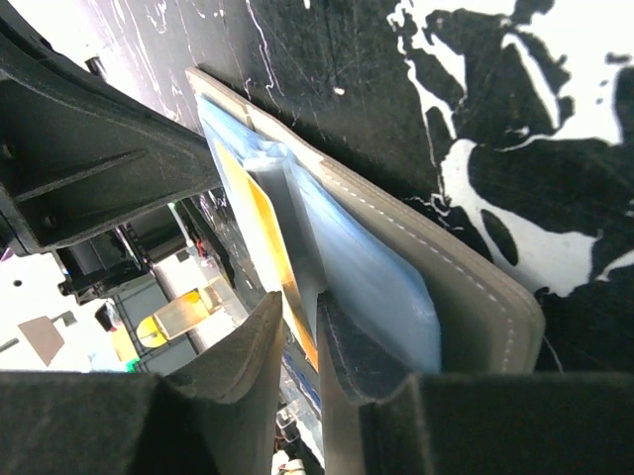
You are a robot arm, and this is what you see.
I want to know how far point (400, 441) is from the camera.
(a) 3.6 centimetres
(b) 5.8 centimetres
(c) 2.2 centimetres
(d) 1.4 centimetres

(a) 3.6 centimetres

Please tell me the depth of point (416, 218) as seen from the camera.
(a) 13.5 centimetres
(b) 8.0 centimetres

(b) 8.0 centimetres

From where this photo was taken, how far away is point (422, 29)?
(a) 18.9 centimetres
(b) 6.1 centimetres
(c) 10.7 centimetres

(b) 6.1 centimetres

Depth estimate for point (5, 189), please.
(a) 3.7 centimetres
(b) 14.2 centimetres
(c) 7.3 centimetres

(b) 14.2 centimetres

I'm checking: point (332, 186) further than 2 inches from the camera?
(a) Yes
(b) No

(a) Yes

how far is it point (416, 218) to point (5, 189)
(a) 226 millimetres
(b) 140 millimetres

(b) 140 millimetres

